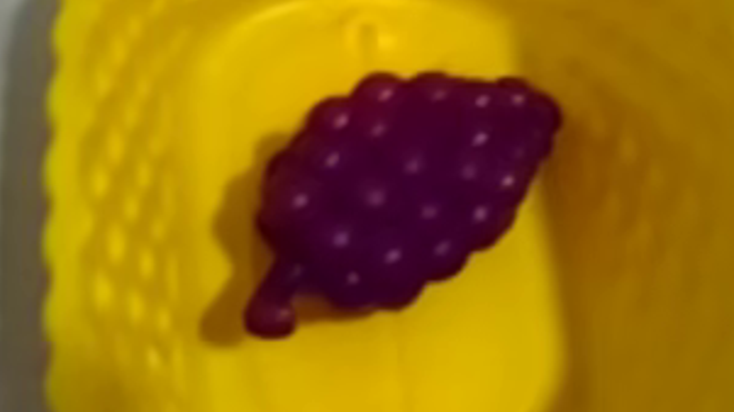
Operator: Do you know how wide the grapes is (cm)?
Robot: ~7.1 cm.
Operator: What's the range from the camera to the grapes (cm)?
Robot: ~27.9 cm.
